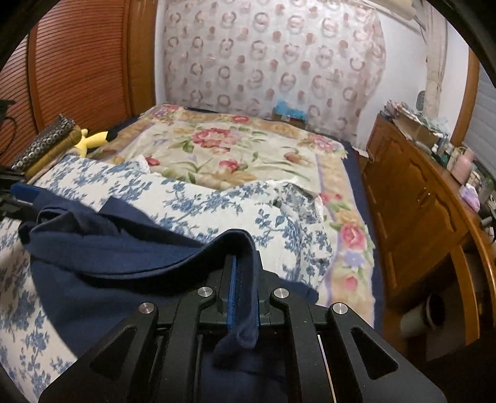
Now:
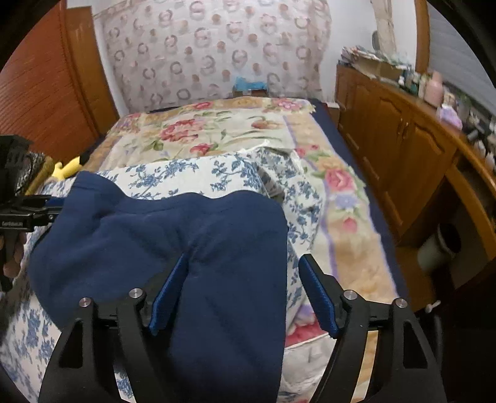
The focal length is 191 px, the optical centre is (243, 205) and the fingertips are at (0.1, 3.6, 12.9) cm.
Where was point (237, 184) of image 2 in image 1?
[278, 244]
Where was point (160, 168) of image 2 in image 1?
[201, 195]
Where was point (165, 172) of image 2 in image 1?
[206, 203]
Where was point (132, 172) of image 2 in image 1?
[168, 187]
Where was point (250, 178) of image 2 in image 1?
[291, 240]
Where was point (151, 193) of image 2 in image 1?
[187, 222]
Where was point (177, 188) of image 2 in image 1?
[217, 227]
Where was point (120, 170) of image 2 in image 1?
[155, 177]
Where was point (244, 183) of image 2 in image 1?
[285, 245]
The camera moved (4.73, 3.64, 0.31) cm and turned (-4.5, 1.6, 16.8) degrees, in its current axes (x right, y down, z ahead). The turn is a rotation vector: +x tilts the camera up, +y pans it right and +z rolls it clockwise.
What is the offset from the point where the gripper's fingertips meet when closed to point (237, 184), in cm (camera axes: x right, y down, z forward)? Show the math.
In image 1: (278, 244)
Lens distortion: small
Without the rotation = (278, 244) rotated by (4.5, -1.6, -16.8) degrees = (280, 218)
Disparity in x = 280 - 237 = 43 px
Pixels from centre = 280 - 243 = 37 px
Depth = (focal length * move right - pixels from centre * move ahead) / disparity = (191 * 4.73 - 37 * 0.31) / 43 = (903.43 - 11.47) / 43 = 891.96 / 43 = 20.7 cm
Right of the camera = (x - centre x) * depth / focal length = (237 - 243) * 20.7 / 191 = -0.7 cm
Down from the camera = (y - centre y) * depth / focal length = (184 - 205) * 20.7 / 191 = -2.3 cm
From the fingertips = (right, down, depth) - fingertips = (-0.7, -2.3, 20.7) - (0.1, 3.6, 12.9) = (-0.8, -5.9, 7.8) cm
Between the fingers? no
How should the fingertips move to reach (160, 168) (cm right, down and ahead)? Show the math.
In image 1: (201, 195)
Lens distortion: too large to triangulate
Depth: about 24.1 cm
Right of the camera: about -11.3 cm
Down from the camera: about -5.1 cm
From the fingertips = (right, down, depth) - fingertips = (-11.3, -5.1, 24.1) - (0.1, 3.6, 12.9) = (-11.4, -8.7, 11.2) cm
Between the fingers? no
